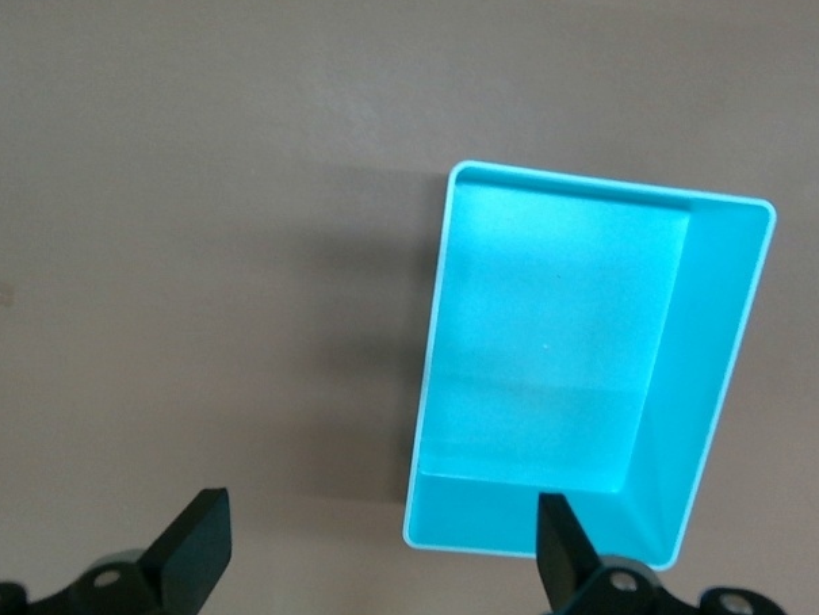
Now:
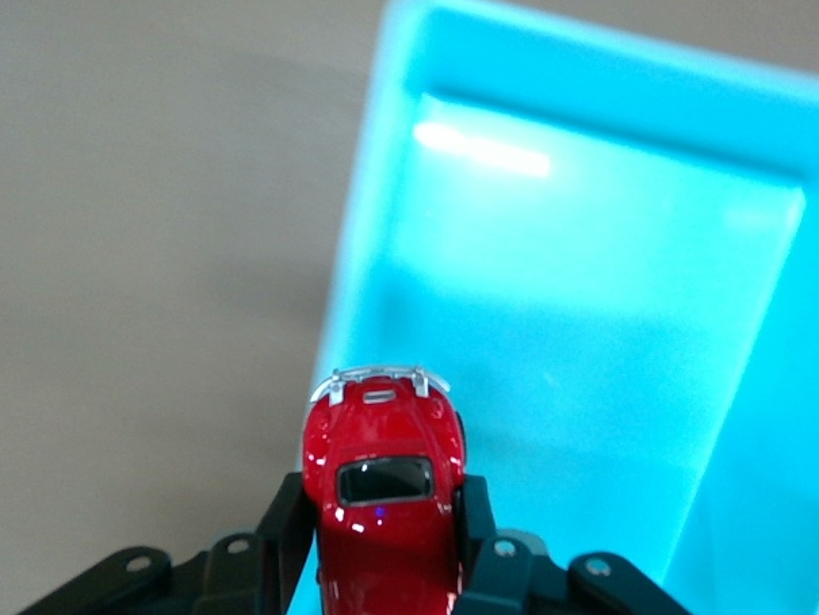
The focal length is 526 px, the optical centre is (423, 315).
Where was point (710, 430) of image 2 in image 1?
[647, 366]
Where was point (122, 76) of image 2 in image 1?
[261, 186]
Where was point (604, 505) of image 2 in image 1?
[587, 420]
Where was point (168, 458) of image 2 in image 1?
[307, 422]
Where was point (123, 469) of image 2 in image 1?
[278, 433]
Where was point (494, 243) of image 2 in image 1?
[505, 266]
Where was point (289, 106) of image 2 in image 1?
[369, 195]
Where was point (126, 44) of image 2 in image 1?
[262, 166]
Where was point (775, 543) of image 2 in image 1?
[681, 426]
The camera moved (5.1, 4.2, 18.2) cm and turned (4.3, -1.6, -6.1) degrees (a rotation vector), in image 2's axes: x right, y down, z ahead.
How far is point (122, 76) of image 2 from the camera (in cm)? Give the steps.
Same point in image 1: (261, 186)
Lens distortion: small
Corrected for the turn = (261, 186) rotated by (-4.3, 1.6, 6.1) degrees = (292, 213)
Disparity in x = 292 − 122 = 170 px
Pixels from centre = 292 − 423 = -131 px
Depth = (focal length × move right − pixels from centre × move ahead) ÷ disparity = (526 × 5.1 − (-131) × 18.2) ÷ 170 = (2682.6 − (-2384.2)) ÷ 170 = 5066.8 ÷ 170 = 29.8 cm
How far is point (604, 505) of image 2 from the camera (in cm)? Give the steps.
Same point in image 1: (587, 420)
Lens distortion: small
Corrected for the turn = (587, 420) rotated by (-4.3, 1.6, 6.1) degrees = (592, 481)
Disparity in y = 481 − 505 = -24 px
Pixels from centre = 481 − 315 = 166 px
Depth = (focal length × move down − pixels from centre × move ahead) ÷ disparity = (526 × 4.2 − 166 × 18.2) ÷ (-24) = (2209.2 − 3021.2) ÷ (-24) = -812 ÷ (-24) = 33.8 cm
